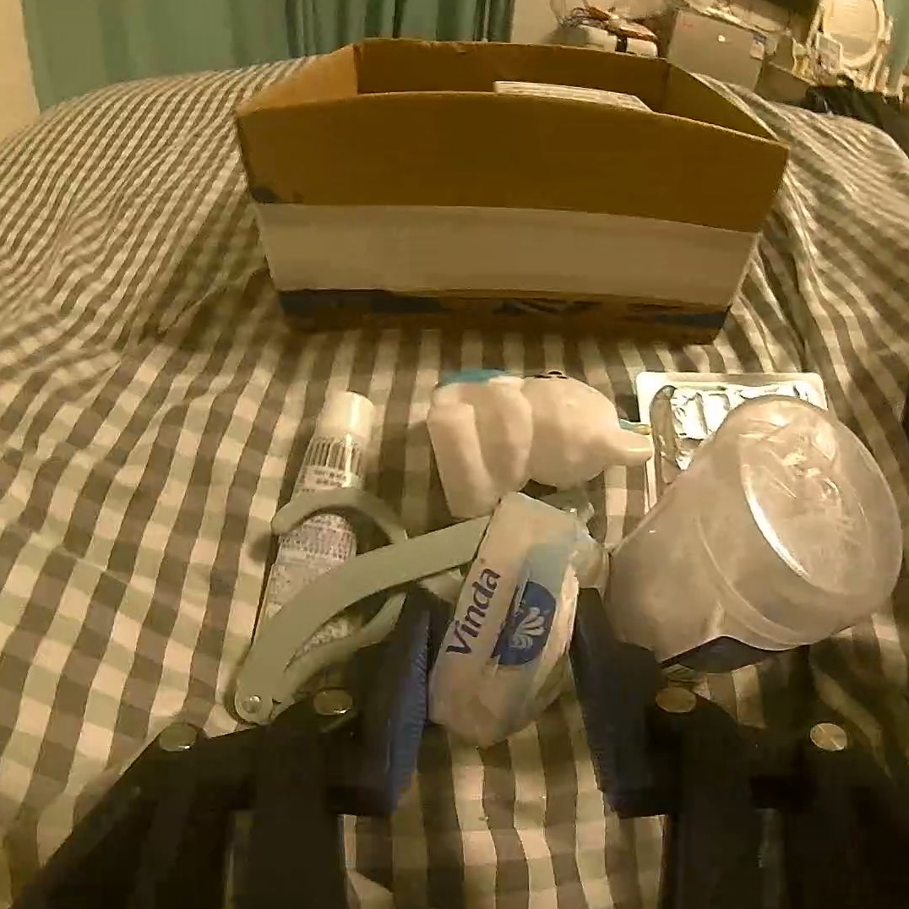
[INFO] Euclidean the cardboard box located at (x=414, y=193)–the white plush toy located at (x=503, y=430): 0.098 meters
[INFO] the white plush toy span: 0.057 meters
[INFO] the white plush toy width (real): 0.035 meters
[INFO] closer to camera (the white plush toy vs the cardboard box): the white plush toy
